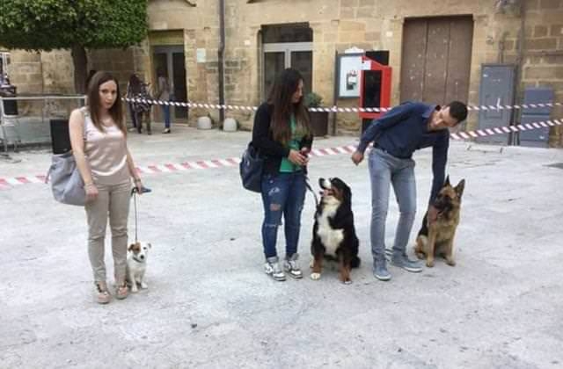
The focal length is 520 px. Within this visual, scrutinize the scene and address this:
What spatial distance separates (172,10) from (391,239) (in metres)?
11.9

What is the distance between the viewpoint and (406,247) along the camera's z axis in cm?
481

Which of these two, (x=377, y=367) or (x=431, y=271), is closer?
(x=377, y=367)

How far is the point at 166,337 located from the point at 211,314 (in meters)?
0.41

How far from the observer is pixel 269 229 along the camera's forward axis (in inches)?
161

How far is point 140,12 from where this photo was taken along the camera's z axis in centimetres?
1323

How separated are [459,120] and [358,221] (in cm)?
227

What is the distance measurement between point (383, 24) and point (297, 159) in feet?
29.7

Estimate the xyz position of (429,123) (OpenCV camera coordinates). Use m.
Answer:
(1.11, -0.46, 3.87)

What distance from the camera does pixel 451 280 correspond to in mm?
4137

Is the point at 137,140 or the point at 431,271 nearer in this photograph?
the point at 431,271

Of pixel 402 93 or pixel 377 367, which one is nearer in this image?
pixel 377 367

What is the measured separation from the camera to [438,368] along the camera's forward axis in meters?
2.90

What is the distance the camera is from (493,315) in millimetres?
3527

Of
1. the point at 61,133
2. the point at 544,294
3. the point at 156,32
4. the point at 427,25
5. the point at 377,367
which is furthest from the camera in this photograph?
the point at 156,32

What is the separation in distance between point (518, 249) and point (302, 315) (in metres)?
2.46

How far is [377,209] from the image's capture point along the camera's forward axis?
4.08m

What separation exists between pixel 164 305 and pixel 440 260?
7.87 feet

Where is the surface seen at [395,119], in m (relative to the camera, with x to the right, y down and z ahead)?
(0.86, -0.49, 3.93)

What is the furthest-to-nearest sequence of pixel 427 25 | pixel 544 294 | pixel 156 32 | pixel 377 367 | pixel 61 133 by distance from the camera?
1. pixel 156 32
2. pixel 427 25
3. pixel 61 133
4. pixel 544 294
5. pixel 377 367

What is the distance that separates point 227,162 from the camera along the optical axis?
7.14m

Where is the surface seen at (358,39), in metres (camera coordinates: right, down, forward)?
(1.83, -3.45, 12.30)

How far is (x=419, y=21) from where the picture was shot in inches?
458
